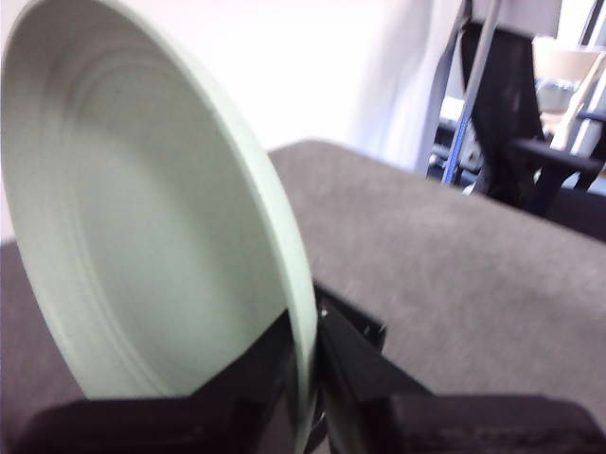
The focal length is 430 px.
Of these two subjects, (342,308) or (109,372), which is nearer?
(109,372)

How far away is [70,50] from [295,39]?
666 millimetres

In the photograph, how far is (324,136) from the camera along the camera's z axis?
94.5 centimetres

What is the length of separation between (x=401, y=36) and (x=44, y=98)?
999 millimetres

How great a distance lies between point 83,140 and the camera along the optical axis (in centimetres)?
17.6

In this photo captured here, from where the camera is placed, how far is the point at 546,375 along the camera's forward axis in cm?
41.5

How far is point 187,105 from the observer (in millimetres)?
133

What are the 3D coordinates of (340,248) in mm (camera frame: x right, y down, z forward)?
(40, 28, 569)

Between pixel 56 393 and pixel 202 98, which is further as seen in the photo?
pixel 56 393

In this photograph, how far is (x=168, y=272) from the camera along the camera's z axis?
0.17 metres

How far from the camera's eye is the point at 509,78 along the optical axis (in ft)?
4.77

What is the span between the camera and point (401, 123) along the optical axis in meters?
1.22

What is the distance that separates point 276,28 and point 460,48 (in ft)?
2.52

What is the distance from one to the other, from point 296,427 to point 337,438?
0.058ft

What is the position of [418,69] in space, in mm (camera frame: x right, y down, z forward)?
(290, -426, 1160)

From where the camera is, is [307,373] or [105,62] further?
[105,62]

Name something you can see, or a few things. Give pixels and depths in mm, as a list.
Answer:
- green plate [143,246]: 177 mm

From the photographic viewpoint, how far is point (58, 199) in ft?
0.63
